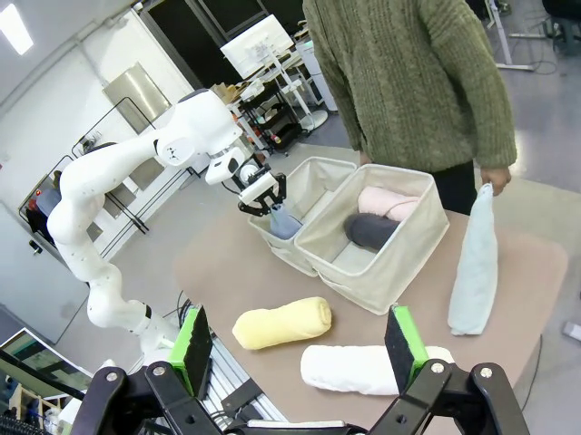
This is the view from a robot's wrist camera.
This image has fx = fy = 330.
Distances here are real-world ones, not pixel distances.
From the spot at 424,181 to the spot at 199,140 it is 479 mm.
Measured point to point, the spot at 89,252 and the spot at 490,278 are 985 mm apart.
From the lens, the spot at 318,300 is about 684 mm away.
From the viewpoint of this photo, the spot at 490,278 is 506 mm away.
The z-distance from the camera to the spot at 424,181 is 666 mm.
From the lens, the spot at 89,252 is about 824 mm away.
